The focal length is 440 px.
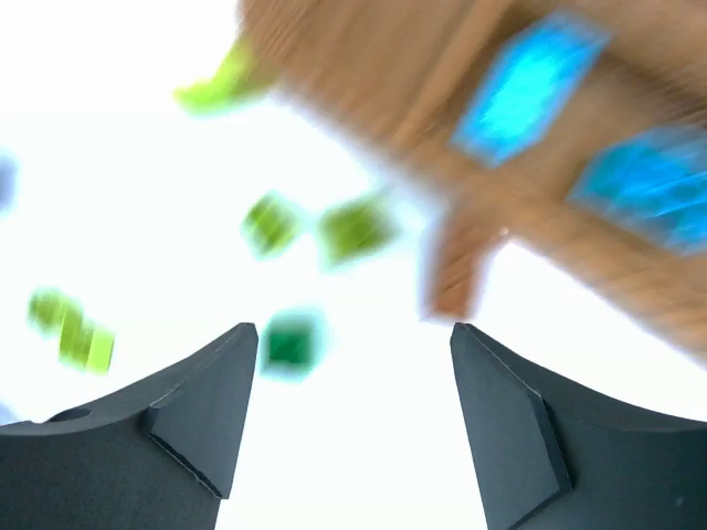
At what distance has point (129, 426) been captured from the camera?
67 mm

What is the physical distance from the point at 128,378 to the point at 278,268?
0.513ft

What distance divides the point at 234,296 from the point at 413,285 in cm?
12.8

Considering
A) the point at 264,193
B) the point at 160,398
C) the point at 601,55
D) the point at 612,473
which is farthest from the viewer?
the point at 264,193

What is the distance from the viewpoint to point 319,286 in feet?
0.96

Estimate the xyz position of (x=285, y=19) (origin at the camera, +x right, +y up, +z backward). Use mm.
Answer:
(-48, 157, -270)

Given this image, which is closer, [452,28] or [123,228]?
[452,28]

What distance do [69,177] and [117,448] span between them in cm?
35.6

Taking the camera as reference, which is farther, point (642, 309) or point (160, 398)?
point (642, 309)

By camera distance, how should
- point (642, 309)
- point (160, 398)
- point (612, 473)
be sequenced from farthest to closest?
point (642, 309), point (160, 398), point (612, 473)

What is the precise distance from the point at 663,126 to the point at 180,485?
0.28 metres

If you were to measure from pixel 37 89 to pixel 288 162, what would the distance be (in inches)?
9.04

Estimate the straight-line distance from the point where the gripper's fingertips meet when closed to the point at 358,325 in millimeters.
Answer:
139

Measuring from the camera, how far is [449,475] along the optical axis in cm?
27.7

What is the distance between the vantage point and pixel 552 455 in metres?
0.08

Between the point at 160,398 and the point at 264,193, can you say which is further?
the point at 264,193

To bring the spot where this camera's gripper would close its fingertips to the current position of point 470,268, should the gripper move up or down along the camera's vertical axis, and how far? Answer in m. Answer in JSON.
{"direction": "up", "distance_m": 0.023}

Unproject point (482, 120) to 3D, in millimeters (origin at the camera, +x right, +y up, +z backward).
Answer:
(65, 81, -234)

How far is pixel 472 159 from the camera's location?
235 millimetres

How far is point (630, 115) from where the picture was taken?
0.24m

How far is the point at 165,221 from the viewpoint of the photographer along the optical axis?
32.1 centimetres

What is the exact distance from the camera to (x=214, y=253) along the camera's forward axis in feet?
1.02

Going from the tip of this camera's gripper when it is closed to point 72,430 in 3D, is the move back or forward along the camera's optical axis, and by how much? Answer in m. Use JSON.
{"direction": "back", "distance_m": 0.088}

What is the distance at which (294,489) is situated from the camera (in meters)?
0.31

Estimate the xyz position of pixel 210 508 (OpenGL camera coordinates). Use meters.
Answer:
(-0.036, -0.057, -0.103)

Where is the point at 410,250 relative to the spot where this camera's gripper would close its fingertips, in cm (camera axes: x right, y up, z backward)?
(3.4, 3.4, -12.6)

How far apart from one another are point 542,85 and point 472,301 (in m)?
0.13
